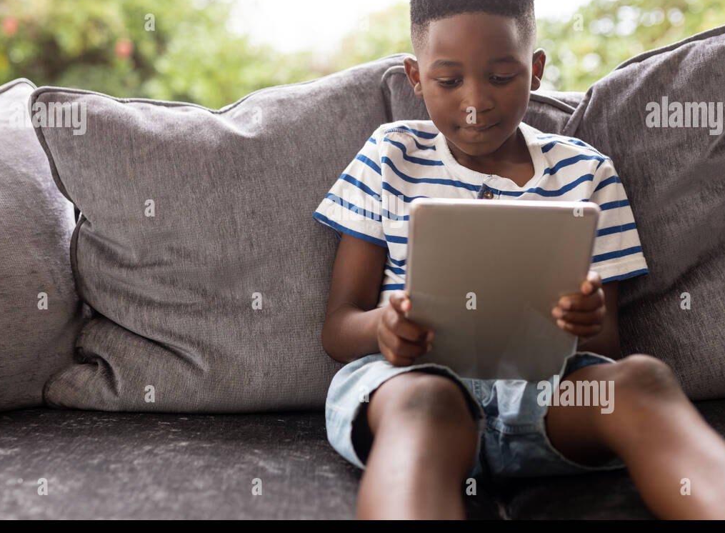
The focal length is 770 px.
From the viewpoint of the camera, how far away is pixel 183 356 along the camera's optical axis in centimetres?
127

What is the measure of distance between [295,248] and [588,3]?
1.85 metres

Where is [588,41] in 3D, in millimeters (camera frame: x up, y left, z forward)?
(753, -757, 2533)

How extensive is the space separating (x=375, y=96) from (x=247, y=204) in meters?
0.32

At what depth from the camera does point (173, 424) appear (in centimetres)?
121

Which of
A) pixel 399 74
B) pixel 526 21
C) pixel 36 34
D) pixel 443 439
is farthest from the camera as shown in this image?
pixel 36 34

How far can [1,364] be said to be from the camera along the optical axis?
1.20m

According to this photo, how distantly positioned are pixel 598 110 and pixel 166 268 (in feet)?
2.60

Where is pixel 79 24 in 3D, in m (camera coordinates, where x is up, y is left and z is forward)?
(0.94, 1.10, 2.95)

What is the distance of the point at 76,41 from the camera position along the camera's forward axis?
2964 millimetres

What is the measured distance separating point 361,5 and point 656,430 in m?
2.23

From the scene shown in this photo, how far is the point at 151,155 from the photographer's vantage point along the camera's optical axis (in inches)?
49.9

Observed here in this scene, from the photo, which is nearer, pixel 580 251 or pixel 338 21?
pixel 580 251

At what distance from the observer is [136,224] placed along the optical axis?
1.26m

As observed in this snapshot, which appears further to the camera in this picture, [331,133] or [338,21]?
[338,21]

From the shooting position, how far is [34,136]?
1.34m

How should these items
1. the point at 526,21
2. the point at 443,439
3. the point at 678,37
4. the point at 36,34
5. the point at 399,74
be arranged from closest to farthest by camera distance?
the point at 443,439 → the point at 526,21 → the point at 399,74 → the point at 678,37 → the point at 36,34

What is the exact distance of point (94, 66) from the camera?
10.1 feet

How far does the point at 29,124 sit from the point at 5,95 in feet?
0.40

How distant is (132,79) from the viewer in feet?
10.1

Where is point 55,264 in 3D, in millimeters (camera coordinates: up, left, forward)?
(3, 507, 1266)

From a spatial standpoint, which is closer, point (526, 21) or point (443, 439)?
point (443, 439)

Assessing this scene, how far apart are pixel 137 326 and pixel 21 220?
0.25m
